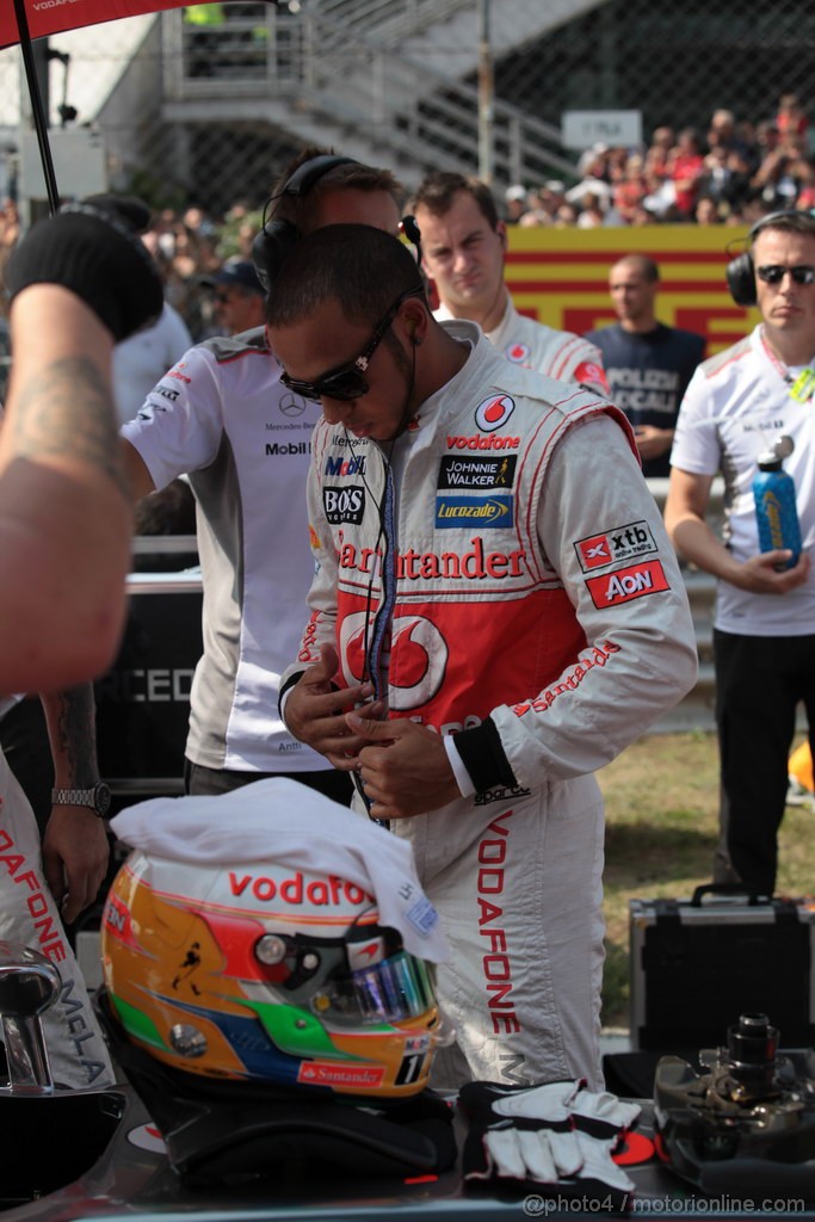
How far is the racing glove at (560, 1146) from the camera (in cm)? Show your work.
Edge pixels: (457, 1109), (640, 1109)
Real size ≈ 21.4 cm
Size in the image = 640 - 457 = 183 px
Focal length ≈ 1460 px
Depth = focal length · real size / size in the image = 1460 · 21.4 / 183 = 170.7 cm
